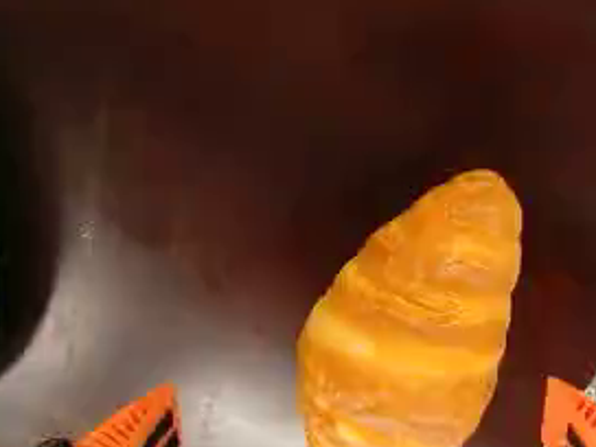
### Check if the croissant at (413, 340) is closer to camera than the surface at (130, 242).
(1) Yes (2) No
(1) Yes

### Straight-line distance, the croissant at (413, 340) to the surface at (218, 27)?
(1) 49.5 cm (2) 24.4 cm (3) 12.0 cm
(3) 12.0 cm

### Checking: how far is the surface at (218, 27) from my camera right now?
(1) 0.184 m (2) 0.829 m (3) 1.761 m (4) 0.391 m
(1) 0.184 m

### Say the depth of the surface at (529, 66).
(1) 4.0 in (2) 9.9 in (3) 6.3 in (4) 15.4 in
(3) 6.3 in

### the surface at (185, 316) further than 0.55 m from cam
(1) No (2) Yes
(1) No

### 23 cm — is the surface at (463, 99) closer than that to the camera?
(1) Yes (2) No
(1) Yes

